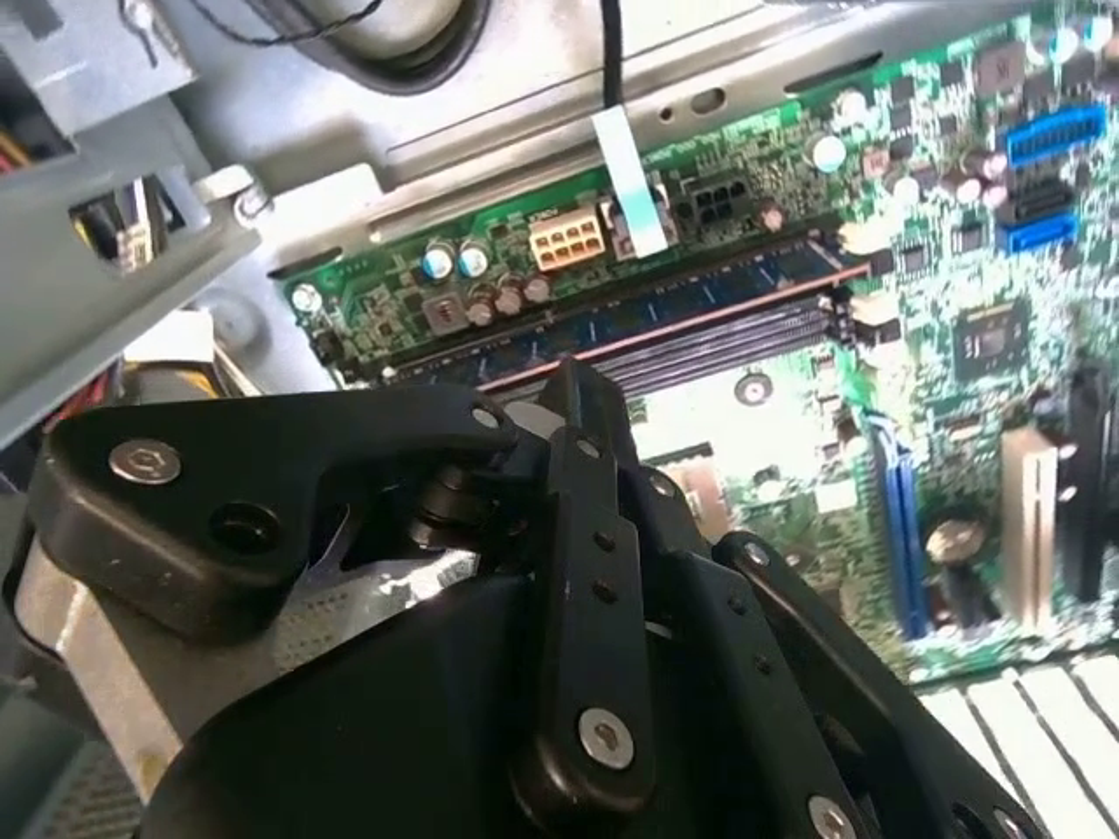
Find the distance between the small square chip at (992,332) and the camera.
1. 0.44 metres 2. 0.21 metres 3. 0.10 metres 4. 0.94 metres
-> 2.
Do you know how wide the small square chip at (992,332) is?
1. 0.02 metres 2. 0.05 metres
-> 1.
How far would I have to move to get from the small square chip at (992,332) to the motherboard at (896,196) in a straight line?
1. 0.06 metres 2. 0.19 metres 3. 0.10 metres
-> 1.
